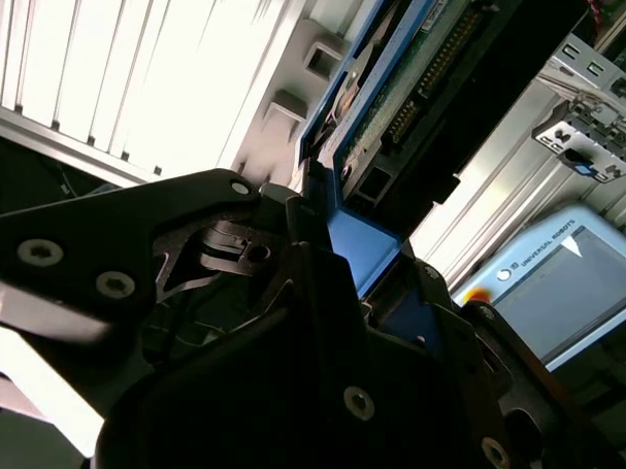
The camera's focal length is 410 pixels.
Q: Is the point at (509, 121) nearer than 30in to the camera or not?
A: Yes.
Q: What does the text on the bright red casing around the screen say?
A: The casing is light blue, not red; it says "Universal Robots".
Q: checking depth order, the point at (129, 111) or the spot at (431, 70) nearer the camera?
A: spot at (431, 70)
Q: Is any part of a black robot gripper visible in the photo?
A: Yes, it is.
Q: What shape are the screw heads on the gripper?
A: The screw heads on the gripper are round.
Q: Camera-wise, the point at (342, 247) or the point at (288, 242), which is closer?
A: point at (288, 242)
